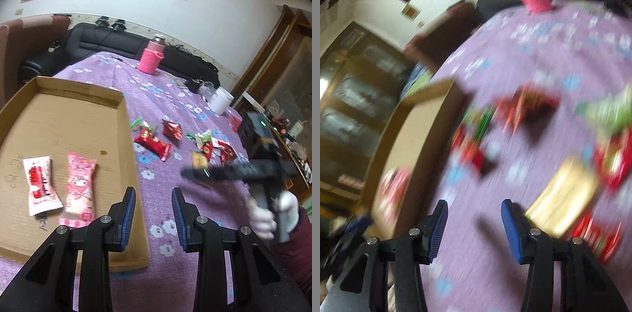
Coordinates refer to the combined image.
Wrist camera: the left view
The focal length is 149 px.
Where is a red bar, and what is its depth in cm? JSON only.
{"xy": [153, 144], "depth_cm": 26.3}
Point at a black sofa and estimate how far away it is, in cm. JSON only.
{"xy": [107, 45], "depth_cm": 113.6}
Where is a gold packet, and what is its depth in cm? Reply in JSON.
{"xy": [199, 160], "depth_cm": 30.4}
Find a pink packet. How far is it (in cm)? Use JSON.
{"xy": [80, 185], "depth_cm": 15.1}
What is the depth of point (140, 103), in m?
0.369
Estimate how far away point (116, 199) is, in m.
0.183
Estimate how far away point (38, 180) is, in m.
0.126
